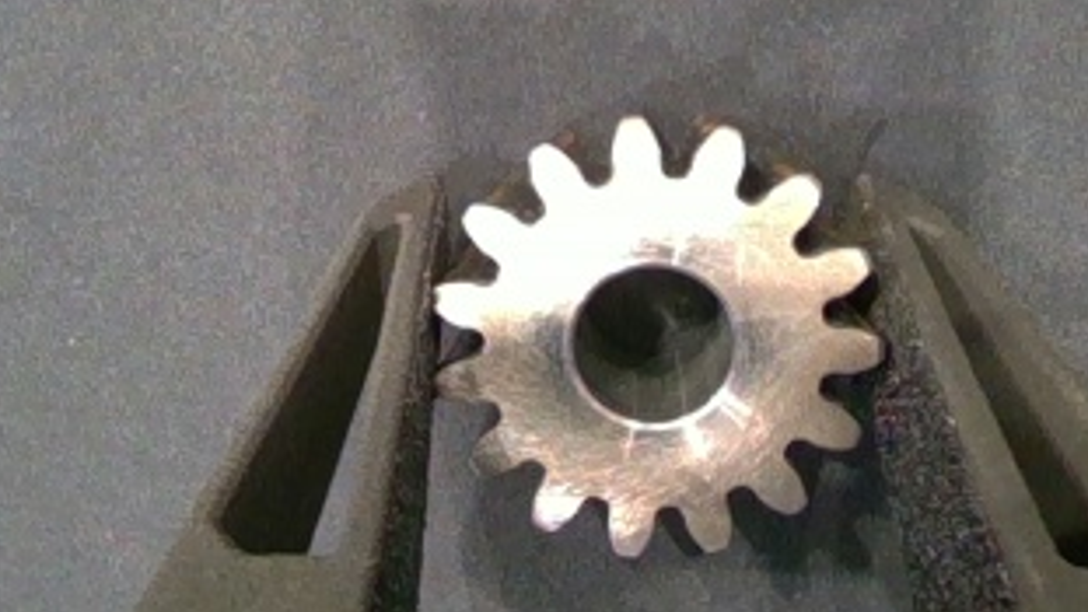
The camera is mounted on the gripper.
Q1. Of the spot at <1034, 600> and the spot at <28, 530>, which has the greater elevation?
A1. spot at <1034, 600>

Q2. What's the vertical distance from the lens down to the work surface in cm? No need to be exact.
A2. 13

